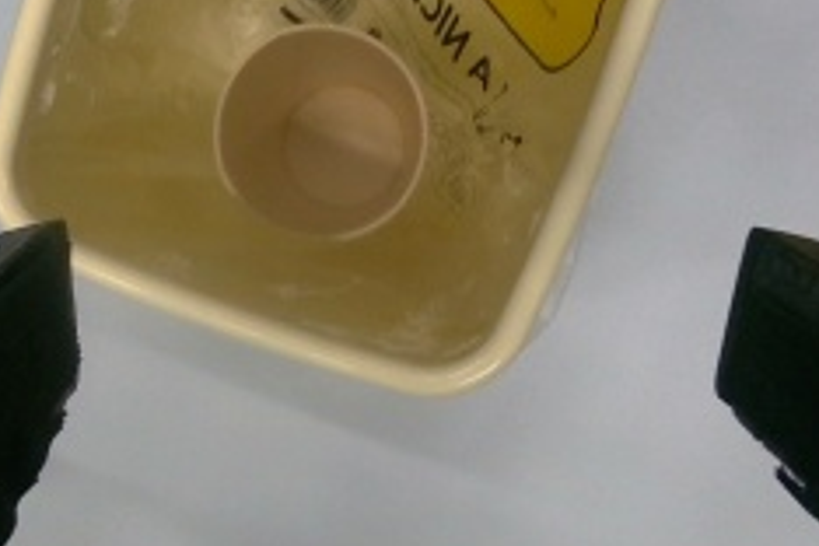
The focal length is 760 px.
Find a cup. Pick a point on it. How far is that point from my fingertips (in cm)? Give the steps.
Where the fingertips would meet: pixel (380, 285), depth ~ 11.2 cm
Cup: pixel (320, 124), depth ~ 33.5 cm
Ahead = object depth - fingertip depth = 33.5 - 11.2 = 22.3 cm
Right of the fingertips ~ -0.8 cm
Down from the fingertips ~ -5.5 cm
Straight-line distance = sqrt(ahead**2 + right**2 + down**2) = sqrt(22.3**2 + (-0.8)**2 + (-5.5)**2) = 23.0 cm
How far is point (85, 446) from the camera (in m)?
0.359
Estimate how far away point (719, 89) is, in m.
0.330
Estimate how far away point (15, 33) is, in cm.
19.9
